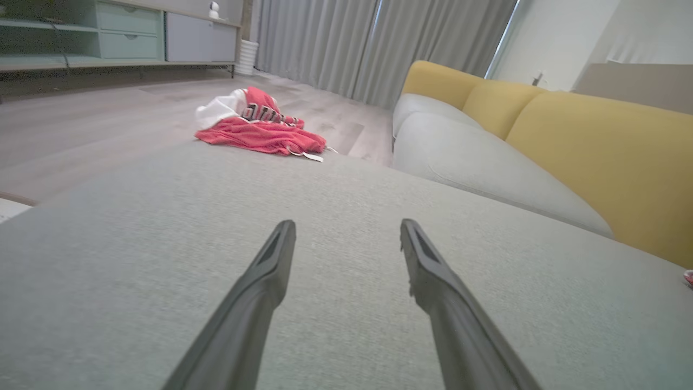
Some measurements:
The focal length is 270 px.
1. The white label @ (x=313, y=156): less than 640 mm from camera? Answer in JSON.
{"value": true}
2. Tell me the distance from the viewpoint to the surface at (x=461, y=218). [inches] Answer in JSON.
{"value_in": 14.4}
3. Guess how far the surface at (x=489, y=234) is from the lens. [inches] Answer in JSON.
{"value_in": 13.5}
